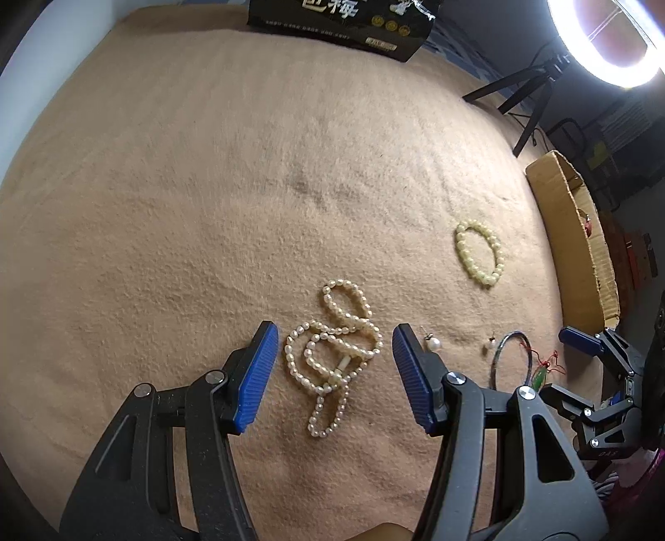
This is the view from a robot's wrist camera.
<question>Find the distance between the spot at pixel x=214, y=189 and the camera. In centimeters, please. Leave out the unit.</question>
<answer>14.4</answer>
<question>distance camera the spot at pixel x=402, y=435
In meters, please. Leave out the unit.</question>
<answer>0.133</answer>
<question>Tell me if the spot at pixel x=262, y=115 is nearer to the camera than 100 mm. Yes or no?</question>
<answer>no</answer>
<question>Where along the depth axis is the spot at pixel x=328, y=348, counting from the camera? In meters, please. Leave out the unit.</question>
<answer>0.137</answer>
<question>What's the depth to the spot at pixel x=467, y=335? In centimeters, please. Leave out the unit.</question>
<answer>16.8</answer>
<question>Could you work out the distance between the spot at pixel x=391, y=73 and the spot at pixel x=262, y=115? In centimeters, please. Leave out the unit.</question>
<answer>19.7</answer>
